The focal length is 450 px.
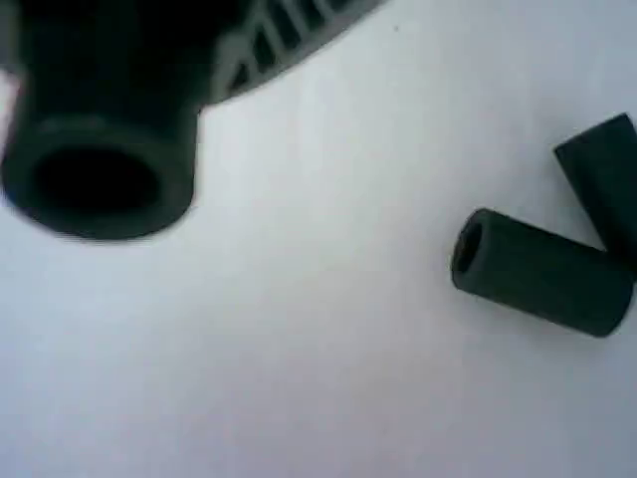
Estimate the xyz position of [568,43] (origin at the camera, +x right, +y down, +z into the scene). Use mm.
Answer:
(114, -84, 202)

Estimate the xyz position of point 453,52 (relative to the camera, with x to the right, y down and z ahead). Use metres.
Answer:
(0.064, -0.082, 0.207)

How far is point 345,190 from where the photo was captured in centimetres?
21.7

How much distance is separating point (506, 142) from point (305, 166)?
94 millimetres

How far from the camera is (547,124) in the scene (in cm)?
20.7

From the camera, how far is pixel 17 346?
9.34 inches

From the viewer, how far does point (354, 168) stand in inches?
8.49

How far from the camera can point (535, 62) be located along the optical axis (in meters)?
0.205

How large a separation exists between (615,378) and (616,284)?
65 mm

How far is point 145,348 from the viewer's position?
0.233 m

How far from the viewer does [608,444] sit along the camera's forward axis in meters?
0.222

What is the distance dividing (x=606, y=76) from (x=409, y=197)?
0.334 ft

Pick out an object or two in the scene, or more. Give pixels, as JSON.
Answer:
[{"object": "black sleeve", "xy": [100, 179]}]

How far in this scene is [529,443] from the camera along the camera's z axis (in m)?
0.225

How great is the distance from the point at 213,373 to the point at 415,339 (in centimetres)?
10.4
